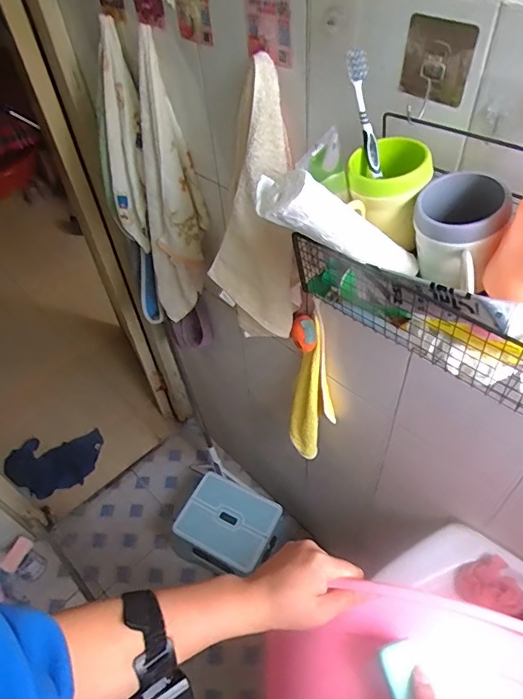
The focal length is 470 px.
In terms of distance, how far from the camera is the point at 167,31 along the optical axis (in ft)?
2.345

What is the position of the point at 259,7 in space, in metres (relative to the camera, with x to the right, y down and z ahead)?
(-0.002, -0.400, 0.549)

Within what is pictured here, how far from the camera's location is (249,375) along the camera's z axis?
1491 millimetres

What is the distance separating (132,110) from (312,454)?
2.522 ft

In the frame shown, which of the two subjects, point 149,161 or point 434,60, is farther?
point 149,161

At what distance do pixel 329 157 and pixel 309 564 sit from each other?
1.261 feet

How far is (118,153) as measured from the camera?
0.864 meters

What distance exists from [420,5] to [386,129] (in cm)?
11.0

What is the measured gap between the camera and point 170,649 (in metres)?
0.403

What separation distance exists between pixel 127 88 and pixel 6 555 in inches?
48.44

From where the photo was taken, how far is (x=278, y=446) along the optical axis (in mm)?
1583

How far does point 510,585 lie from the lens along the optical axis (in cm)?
73.4

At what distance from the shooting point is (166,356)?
4.877 feet

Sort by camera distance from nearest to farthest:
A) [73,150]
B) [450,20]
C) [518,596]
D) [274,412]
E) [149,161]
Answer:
[450,20], [518,596], [149,161], [73,150], [274,412]

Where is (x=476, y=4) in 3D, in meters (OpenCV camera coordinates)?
(0.178, -0.284, 0.388)

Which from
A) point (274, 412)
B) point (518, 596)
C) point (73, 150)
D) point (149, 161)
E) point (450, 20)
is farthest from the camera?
point (274, 412)

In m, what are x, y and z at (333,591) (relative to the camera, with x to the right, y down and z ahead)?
(0.070, 0.234, 0.459)

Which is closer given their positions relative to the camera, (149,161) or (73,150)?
(149,161)

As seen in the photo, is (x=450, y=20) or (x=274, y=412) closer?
(x=450, y=20)

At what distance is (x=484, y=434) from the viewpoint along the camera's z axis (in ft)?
2.196

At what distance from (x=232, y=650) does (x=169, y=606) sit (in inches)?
40.79

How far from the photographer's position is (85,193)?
125.4 cm

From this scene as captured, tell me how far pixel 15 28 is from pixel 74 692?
1.211m
